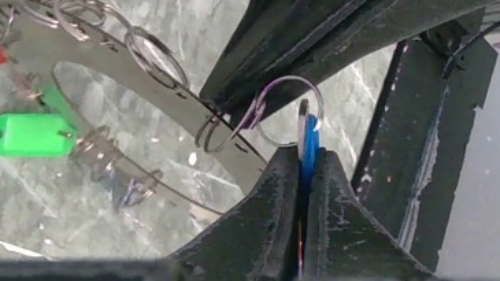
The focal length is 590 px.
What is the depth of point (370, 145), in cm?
49.0
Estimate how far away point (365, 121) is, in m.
0.487
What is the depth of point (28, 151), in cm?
30.6
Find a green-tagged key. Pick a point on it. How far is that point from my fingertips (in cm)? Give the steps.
Where the fingertips would meet: pixel (312, 159), depth: about 14.9 cm
Green-tagged key: pixel (21, 135), depth: about 30.2 cm
Ahead = object depth - fingertip depth = 30.2 - 14.9 = 15.3 cm
Right of the fingertips: about -15.6 cm
Down from the fingertips: about 0.6 cm
Straight-line distance = sqrt(ahead^2 + right^2 + down^2) = sqrt(15.3^2 + (-15.6)^2 + 0.6^2) = 21.9 cm
